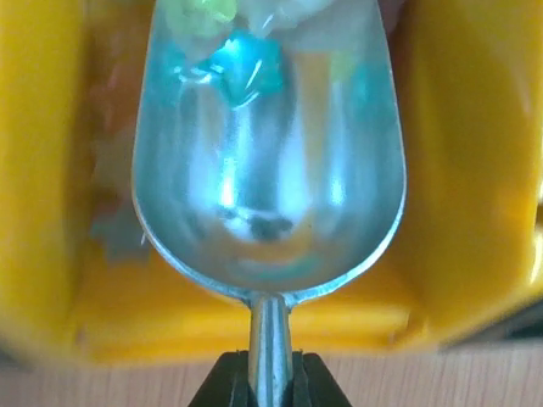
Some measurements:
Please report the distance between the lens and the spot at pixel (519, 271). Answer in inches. 3.9
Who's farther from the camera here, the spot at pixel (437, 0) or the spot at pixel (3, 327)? spot at pixel (437, 0)
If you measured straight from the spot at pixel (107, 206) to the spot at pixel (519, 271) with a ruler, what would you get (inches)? 4.4
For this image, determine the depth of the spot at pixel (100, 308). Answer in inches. 4.9
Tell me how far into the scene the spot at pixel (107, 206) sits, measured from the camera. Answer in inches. 5.7
